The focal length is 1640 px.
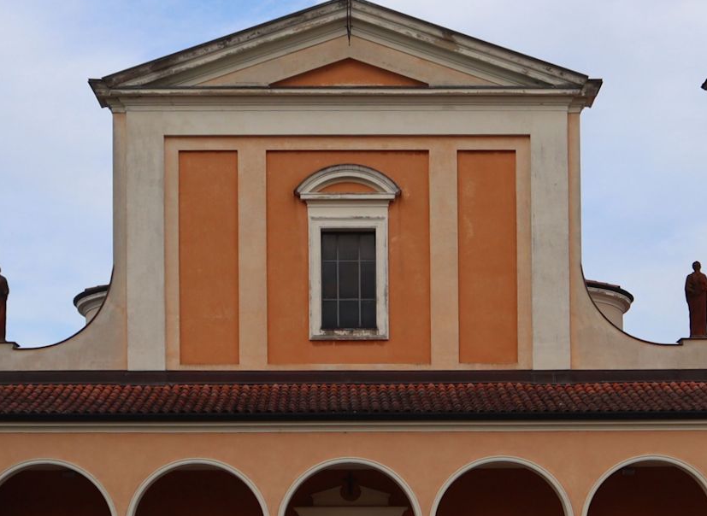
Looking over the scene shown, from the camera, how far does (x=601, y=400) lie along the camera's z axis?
2863 centimetres

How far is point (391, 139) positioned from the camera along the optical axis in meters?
30.7

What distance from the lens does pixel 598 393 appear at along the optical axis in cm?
2919

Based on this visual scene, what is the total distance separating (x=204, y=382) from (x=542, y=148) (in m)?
7.65

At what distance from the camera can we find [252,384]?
30.0 meters

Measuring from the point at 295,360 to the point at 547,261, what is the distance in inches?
197

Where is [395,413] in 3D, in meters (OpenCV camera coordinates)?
(0.71, 2.62, 27.68)

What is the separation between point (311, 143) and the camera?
30.7 m

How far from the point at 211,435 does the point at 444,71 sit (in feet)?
27.5

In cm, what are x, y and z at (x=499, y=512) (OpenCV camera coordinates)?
(264, 459, 2957)

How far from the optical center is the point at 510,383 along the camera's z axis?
98.6 ft

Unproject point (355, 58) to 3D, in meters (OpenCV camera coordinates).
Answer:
(0.03, -3.76, 30.98)

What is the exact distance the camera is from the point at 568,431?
28.0 meters

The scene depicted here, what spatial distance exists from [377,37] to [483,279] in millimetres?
5018

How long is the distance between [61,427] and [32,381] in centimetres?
259

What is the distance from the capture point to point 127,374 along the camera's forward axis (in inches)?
1185

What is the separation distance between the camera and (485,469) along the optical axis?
29492 millimetres

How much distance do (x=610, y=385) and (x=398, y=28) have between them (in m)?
7.74
